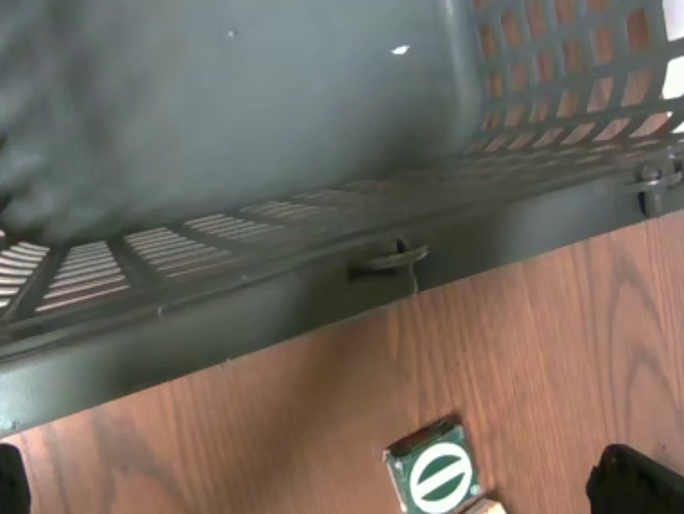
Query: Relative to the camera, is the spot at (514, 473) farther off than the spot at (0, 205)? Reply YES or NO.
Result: YES
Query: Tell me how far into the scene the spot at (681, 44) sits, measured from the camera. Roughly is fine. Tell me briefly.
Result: 307mm.
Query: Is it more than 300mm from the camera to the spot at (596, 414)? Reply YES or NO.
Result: YES
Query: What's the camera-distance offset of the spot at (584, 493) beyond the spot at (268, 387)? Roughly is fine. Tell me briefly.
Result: Roughly 131mm farther from the camera.
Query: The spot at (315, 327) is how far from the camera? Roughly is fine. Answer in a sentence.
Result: The depth is 148mm.
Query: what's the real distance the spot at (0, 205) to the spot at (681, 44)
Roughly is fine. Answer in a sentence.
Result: They're about 380mm apart.
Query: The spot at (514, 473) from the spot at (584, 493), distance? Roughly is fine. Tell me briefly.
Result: Straight line: 90mm.
